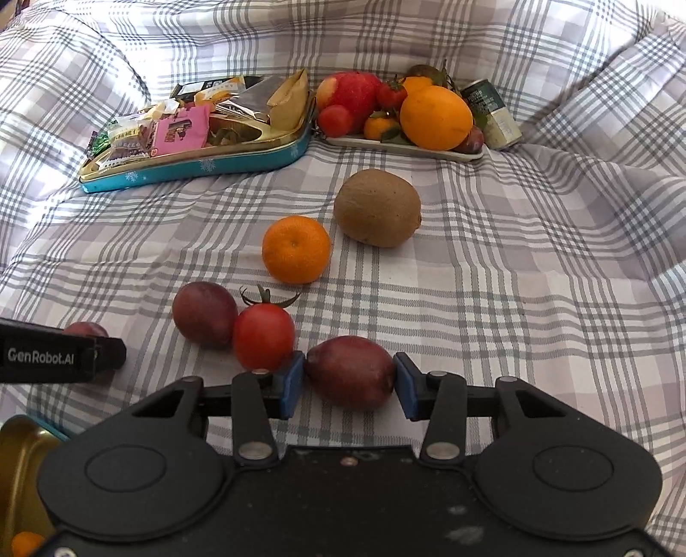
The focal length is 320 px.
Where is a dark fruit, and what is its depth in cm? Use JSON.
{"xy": [351, 372], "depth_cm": 12.1}
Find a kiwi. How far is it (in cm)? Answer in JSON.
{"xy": [377, 208], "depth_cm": 20.0}
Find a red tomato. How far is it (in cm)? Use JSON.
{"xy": [263, 329], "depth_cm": 14.9}
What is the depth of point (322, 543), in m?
0.04
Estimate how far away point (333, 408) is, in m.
0.15
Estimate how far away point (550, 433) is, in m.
0.06
